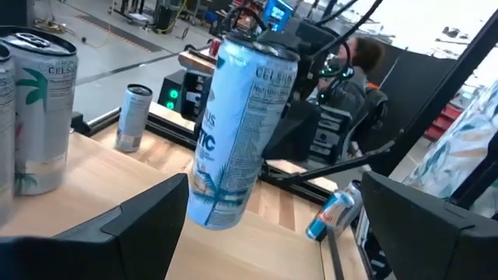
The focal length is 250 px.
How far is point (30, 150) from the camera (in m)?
0.23
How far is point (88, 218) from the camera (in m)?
0.27
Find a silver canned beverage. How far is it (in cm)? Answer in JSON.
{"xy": [134, 115], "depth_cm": 56.5}
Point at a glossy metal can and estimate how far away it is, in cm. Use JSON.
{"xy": [329, 217], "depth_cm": 57.2}
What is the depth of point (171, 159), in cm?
65.5
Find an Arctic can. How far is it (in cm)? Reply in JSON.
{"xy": [254, 74], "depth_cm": 16.6}
